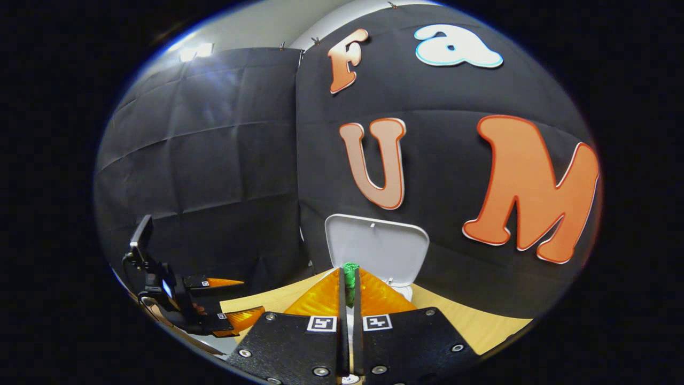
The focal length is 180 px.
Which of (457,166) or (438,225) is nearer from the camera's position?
(457,166)

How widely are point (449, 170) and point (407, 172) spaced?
11.2 centimetres

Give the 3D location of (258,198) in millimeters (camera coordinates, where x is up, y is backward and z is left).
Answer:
(-6, -734, 393)

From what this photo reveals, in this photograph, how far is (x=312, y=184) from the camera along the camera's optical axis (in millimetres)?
765

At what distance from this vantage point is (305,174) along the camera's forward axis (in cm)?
78.5

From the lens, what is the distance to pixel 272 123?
68.9 cm

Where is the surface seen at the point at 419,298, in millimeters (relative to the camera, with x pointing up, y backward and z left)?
(-401, -455, -267)

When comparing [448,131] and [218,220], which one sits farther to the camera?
[218,220]

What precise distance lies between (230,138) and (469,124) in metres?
0.81

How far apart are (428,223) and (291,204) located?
676 millimetres

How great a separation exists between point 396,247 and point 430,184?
184mm

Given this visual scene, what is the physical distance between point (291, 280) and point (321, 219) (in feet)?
1.86

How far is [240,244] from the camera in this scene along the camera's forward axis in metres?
0.70

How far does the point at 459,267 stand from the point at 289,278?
3.128 feet

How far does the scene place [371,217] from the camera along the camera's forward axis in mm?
562

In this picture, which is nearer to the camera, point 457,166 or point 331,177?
point 457,166

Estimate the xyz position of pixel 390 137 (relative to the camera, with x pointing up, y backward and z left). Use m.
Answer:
(0.154, -0.357, -0.109)

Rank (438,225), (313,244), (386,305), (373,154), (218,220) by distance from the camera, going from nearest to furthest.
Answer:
(386,305)
(438,225)
(373,154)
(218,220)
(313,244)

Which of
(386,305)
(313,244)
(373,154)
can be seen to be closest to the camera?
(386,305)

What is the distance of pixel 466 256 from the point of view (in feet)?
1.00

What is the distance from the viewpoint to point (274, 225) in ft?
2.67

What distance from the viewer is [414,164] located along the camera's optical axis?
14.29 inches

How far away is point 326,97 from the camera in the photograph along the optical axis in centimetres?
54.7
